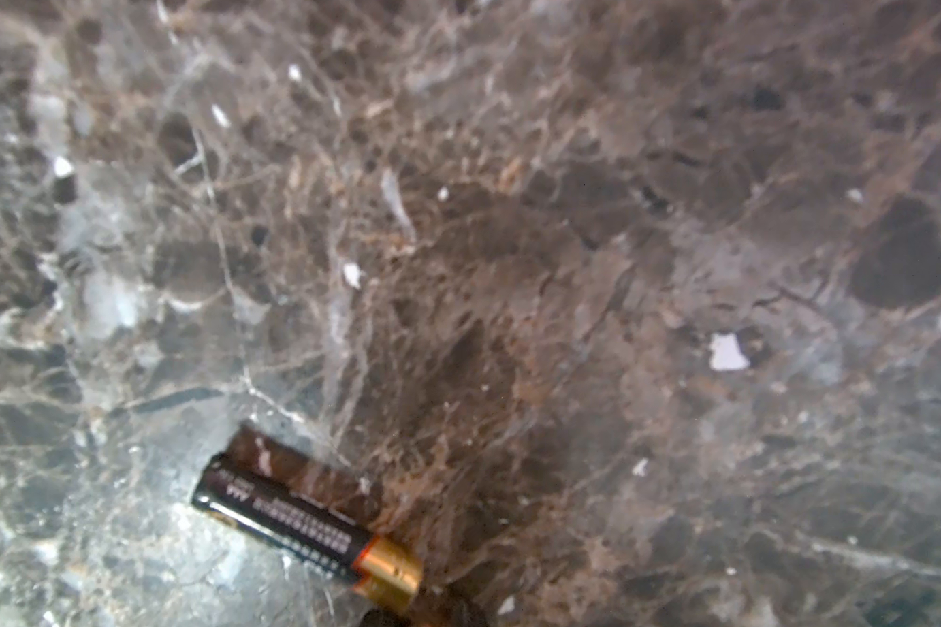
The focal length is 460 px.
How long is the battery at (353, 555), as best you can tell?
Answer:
43 mm
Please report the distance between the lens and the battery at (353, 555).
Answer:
82 mm
